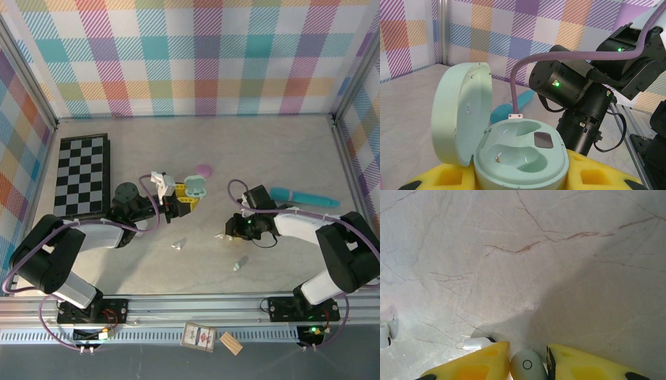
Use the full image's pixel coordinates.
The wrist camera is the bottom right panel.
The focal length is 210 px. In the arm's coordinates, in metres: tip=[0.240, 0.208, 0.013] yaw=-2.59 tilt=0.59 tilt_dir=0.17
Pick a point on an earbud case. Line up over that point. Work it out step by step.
Earbud case: pixel (529, 375)
Going straight down, the gripper lands at: (530, 352)
Gap right in the image ≈ 0.005 m
Gap up in the image ≈ -0.005 m
Image right, in the arm's axes = (cos(yaw), sin(yaw)) = (cos(-2.59), sin(-2.59)) = (-0.852, -0.524)
Image up, in the arm's axes = (-sin(yaw), cos(yaw)) = (0.524, -0.852)
Move = gap right · image right + gap up · image up = 0.005 · (-0.852, -0.524) + (-0.005) · (0.524, -0.852) = (-0.007, 0.002) m
Target = tip + move = (0.240, 0.208) + (-0.007, 0.002) = (0.233, 0.210) m
Distance to move = √((-0.007)² + 0.002²) = 0.007 m
Already lined up (within 0.02 m)? 0.007 < 0.02, so yes
